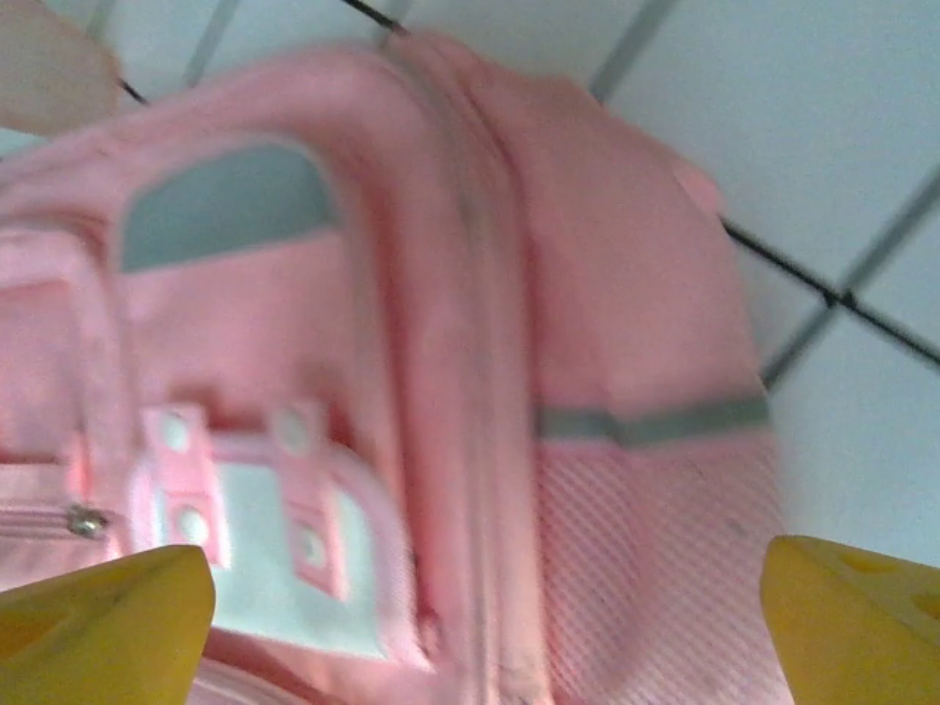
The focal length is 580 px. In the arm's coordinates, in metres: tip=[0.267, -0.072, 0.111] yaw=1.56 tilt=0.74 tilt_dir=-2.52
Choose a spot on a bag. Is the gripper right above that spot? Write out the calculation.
Bag: at (470, 369)
Where the gripper would land: (605, 511)
Error right in the picture ≈ -0.030 m
Error up in the picture ≈ 0.039 m
Picture right, in the arm's axes = (cos(yaw), sin(yaw)) = (cos(1.56), sin(1.56)) = (0.011, 1.000)
Picture up, in the arm's axes = (-sin(yaw), cos(yaw)) = (-1.000, 0.011)
Move = error right × picture right + error up × picture up = -0.030 × (0.011, 1.000) + 0.039 × (-1.000, 0.011) = (-0.039, -0.030) m
New position = tip + move = (0.267, -0.072) + (-0.039, -0.030) = (0.228, -0.102) m
Distance to move = √((-0.039)² + (-0.030)²) = 0.049 m
Lined up (within 0.02 m)? 0.049 ≥ 0.02, so no
